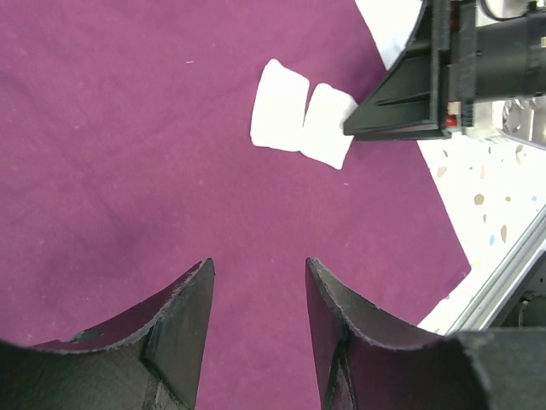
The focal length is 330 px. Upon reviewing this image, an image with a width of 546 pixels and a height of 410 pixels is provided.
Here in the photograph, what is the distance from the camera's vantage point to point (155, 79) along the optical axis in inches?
9.87

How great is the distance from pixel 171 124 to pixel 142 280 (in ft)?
0.40

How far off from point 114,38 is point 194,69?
0.06m

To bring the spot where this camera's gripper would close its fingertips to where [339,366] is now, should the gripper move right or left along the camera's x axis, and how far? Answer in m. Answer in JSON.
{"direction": "right", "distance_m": 0.023}

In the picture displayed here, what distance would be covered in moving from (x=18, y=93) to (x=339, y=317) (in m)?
0.25

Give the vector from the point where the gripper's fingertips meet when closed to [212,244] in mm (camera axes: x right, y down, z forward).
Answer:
(-46, 6, 123)

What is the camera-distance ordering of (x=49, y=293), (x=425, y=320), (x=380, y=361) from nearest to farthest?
(x=380, y=361) → (x=49, y=293) → (x=425, y=320)

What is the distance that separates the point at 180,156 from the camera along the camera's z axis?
0.26 meters

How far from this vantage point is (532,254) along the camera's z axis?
1.493 feet

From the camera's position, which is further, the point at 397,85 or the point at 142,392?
the point at 397,85

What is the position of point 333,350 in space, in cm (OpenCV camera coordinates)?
(1.4, 3.6, 8.3)

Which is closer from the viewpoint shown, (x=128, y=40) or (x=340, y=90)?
(x=128, y=40)

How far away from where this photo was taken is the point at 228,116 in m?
0.28

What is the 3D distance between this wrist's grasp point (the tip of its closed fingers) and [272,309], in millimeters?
160

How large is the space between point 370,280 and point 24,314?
0.29 meters

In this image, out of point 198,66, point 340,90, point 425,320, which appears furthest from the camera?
point 425,320

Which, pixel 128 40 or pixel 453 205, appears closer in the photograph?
pixel 128 40

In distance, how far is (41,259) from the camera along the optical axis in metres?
0.22

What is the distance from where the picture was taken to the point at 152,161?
25.1 centimetres

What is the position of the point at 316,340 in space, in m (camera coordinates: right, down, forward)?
(0.013, 0.045, 0.112)

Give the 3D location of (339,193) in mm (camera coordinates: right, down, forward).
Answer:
(58, -14, 321)

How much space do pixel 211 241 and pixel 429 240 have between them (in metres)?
0.25

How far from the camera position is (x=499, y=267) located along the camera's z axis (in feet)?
1.41

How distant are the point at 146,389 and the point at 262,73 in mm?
268

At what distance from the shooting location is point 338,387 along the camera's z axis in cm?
8.0

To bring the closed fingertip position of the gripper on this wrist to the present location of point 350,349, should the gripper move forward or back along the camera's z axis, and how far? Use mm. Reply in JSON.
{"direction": "back", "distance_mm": 79}

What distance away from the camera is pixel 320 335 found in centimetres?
10.6
